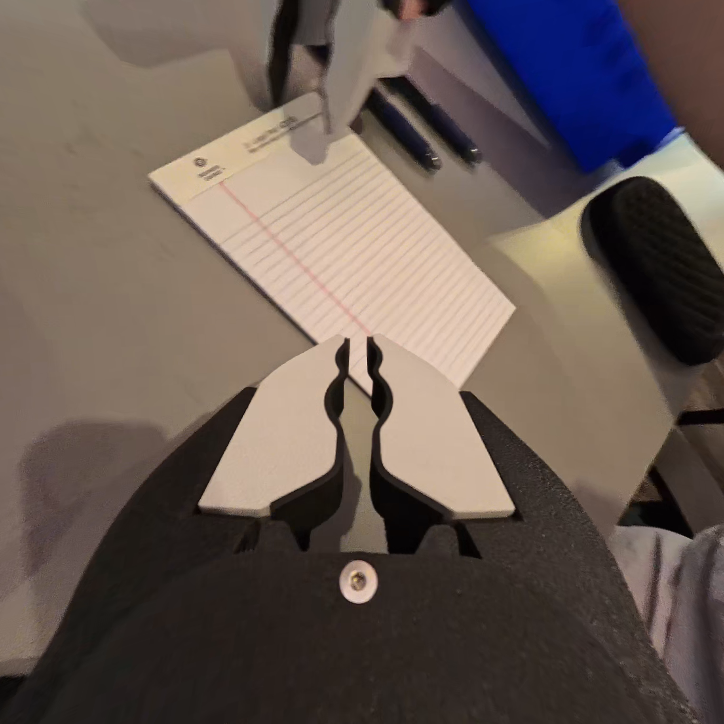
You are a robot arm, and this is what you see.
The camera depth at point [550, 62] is 27.9 centimetres.
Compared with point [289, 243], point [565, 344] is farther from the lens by 6.1 centimetres.
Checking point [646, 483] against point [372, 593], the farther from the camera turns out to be point [646, 483].
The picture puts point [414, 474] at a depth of 7.1 centimetres.
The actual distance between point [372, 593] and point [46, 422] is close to 15.7 centimetres.
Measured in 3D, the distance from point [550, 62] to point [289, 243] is 30.1 centimetres.
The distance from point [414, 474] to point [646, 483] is 98.1 centimetres.
